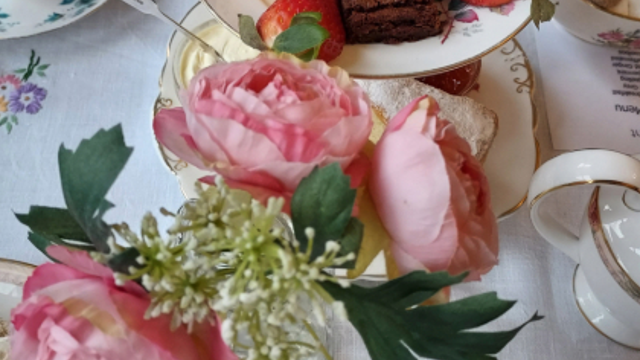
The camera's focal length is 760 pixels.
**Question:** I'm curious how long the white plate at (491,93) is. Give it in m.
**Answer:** 0.196 m.

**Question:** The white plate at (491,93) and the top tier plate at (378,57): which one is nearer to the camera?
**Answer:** The top tier plate.

